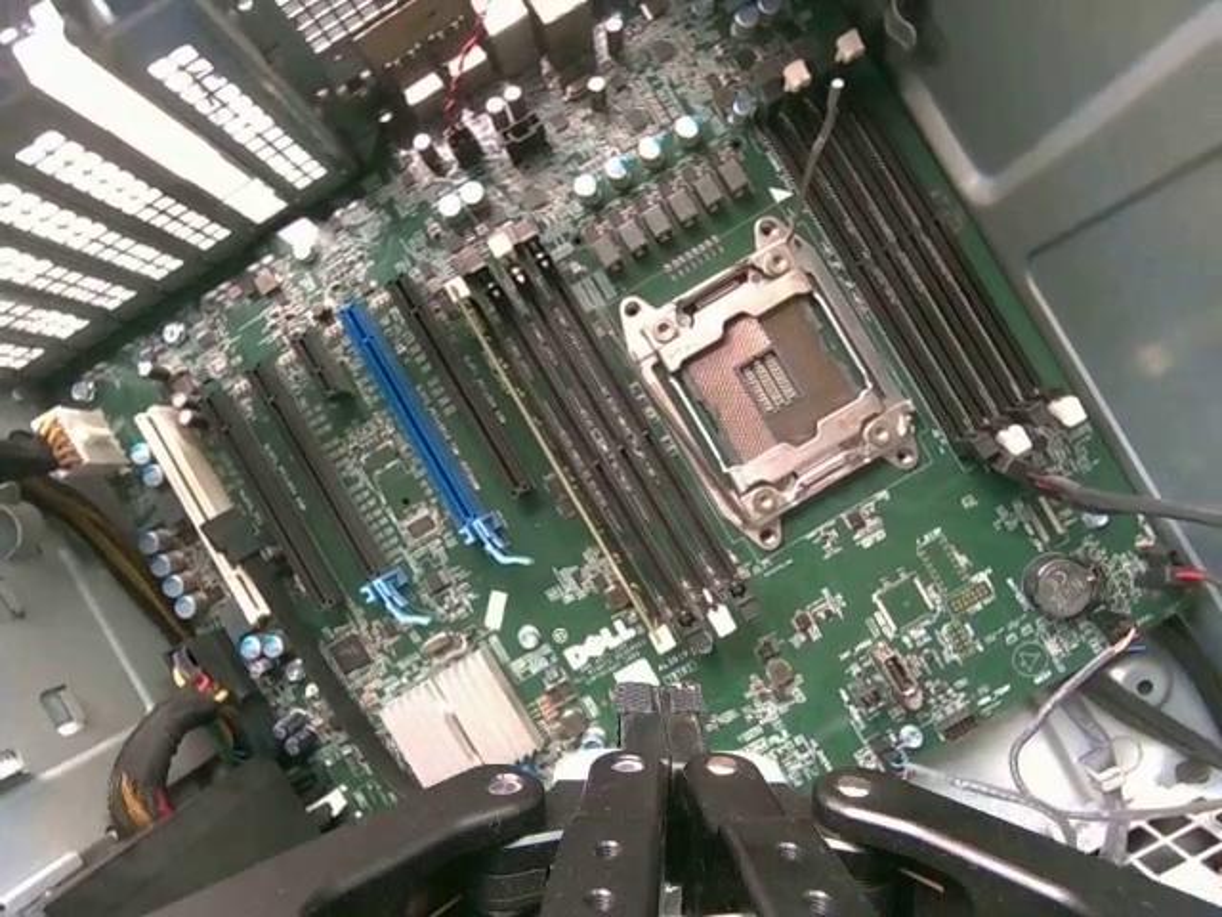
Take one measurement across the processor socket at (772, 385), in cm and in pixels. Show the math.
Actual span ≈ 8.4 cm
Edge pixels: (710, 278), (831, 485)
Span in pixels = sqrt((831 - 710)^2 + (485 - 278)^2) = 240 px
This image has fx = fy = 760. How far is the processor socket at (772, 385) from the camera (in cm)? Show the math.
Depth = focal length * actual span / span in pixels = 760 * 8.4 / 240 = 26.6 cm
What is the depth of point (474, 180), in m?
0.277
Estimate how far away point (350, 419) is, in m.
0.280
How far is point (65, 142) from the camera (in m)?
0.192
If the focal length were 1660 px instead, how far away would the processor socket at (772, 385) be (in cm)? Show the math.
Depth = focal length * actual span / span in pixels = 1660 * 8.4 / 240 = 58.1 cm
